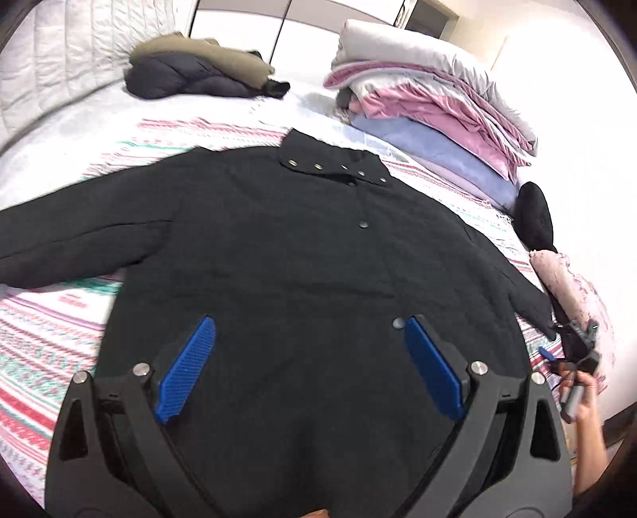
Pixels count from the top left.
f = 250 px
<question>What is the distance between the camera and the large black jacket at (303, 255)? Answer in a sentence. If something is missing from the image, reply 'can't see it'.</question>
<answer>Seen from the camera, the large black jacket at (303, 255) lies at a depth of 271 millimetres.</answer>
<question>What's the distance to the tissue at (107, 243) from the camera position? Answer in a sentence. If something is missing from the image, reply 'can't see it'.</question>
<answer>can't see it</answer>
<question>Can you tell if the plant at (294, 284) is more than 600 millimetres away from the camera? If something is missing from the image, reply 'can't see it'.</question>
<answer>can't see it</answer>
